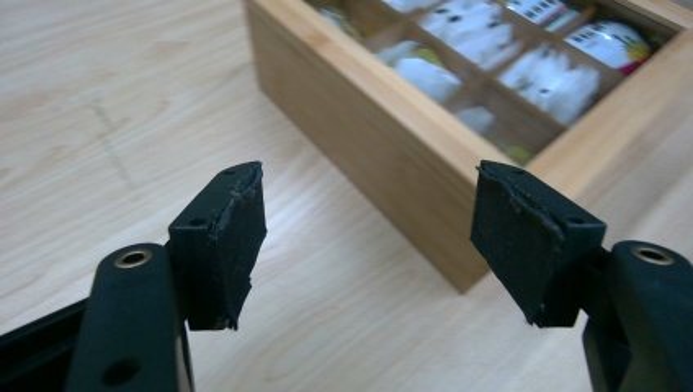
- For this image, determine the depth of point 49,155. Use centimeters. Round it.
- ~25 cm
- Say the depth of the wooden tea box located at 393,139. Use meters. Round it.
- ~0.19 m
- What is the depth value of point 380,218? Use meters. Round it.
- ~0.24 m
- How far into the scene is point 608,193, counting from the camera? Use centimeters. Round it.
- ~26 cm
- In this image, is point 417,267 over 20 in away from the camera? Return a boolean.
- false
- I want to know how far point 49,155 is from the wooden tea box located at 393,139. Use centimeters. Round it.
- ~25 cm
